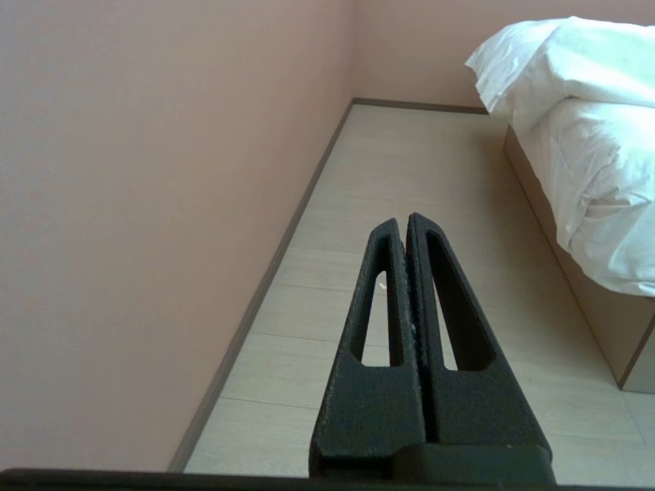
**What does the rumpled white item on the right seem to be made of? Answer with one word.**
Fabric

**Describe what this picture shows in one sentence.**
A black gripper points out over a bare strip of floor between a plain wall and what looks like a low bed with bunched white covers.

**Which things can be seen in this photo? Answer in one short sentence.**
A black two-fingered gripper, a pale floor, pinkish walls with dark baseboards, and white bedding on a low base are in view.

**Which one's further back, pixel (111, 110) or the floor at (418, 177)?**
The floor at (418, 177) is the more distant one.

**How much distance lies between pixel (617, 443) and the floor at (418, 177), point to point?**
My estimate is 128.7 cm.

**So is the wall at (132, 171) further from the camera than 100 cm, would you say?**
no

